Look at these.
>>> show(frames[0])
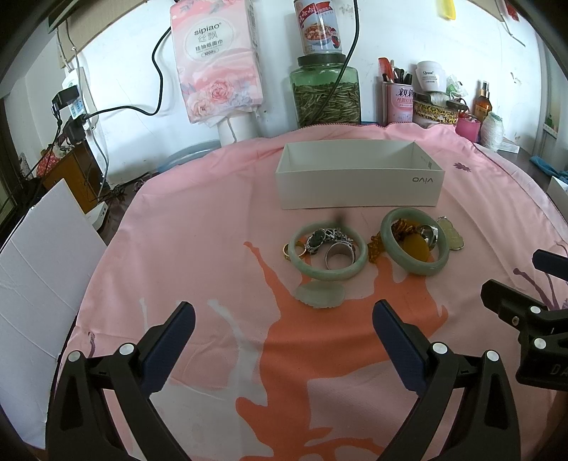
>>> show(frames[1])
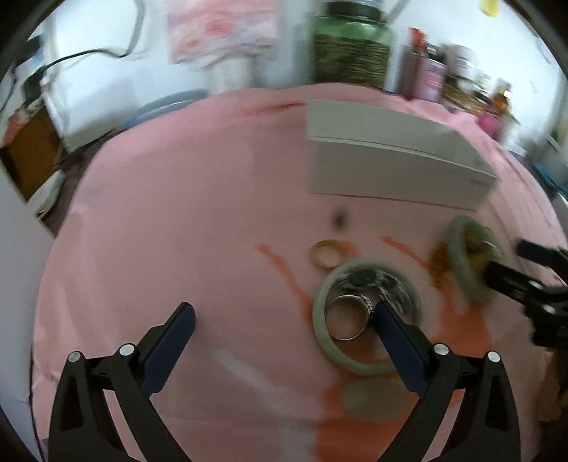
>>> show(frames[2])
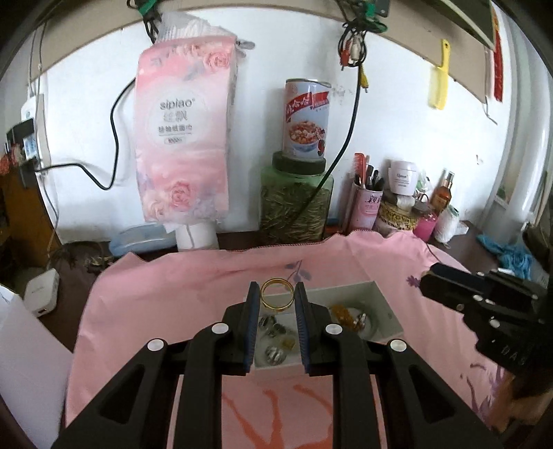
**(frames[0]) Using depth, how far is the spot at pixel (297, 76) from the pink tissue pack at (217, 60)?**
137mm.

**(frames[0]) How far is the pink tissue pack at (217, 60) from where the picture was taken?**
239mm.

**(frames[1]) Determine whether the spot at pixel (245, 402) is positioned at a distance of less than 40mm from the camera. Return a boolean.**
False

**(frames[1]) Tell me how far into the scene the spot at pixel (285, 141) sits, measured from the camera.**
207mm.

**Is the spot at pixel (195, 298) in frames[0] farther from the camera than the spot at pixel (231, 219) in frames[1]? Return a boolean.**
True

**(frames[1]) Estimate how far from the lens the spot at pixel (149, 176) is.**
184mm.

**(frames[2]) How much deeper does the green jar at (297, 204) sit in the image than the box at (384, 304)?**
68mm.

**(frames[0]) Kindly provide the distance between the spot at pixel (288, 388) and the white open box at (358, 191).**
192mm.

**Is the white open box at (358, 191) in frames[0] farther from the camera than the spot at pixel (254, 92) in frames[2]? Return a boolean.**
False

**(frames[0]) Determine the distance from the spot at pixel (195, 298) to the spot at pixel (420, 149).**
310mm.

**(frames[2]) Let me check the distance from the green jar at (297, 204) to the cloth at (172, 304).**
241mm.

